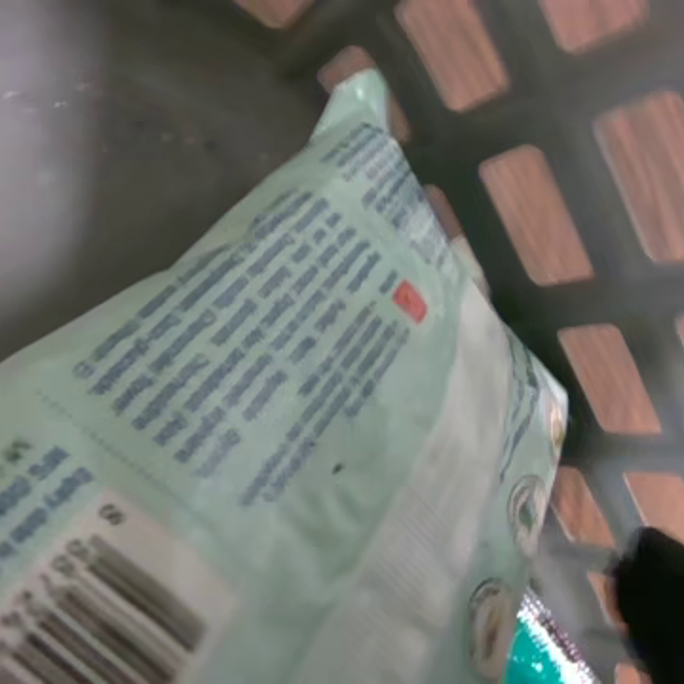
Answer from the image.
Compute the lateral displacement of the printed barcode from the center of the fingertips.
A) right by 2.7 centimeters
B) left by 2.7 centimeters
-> B) left by 2.7 centimeters
